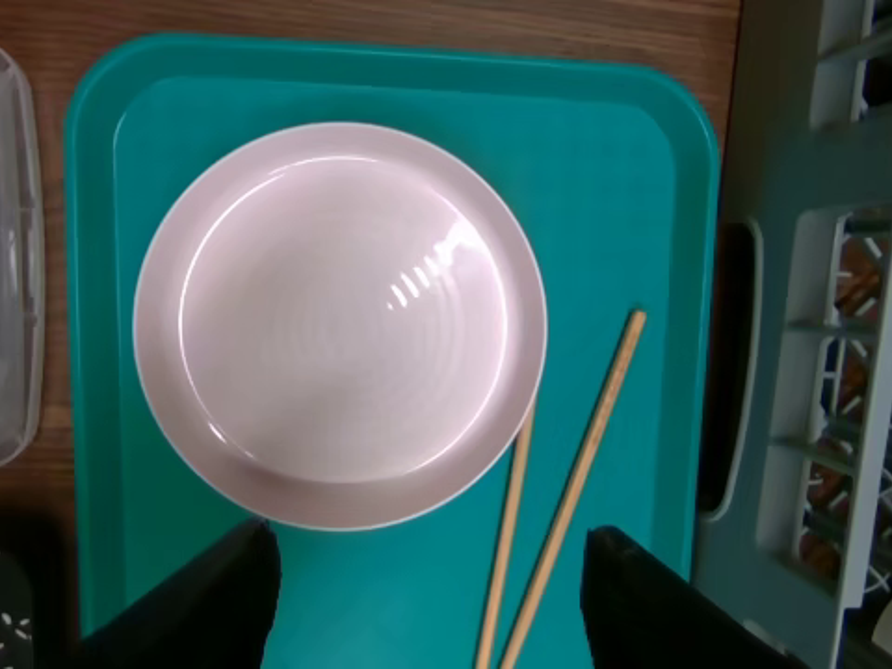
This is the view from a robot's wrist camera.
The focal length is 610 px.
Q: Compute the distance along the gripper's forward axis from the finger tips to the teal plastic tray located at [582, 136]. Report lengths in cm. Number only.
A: 24.3
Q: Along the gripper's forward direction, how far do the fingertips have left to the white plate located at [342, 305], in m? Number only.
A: 0.194
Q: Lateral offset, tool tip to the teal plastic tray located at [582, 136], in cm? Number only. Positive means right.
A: 7.5
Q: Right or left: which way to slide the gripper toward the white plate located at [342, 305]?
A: left
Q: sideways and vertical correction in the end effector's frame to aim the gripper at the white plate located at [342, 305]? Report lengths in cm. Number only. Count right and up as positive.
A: [-4.2, -4.2]
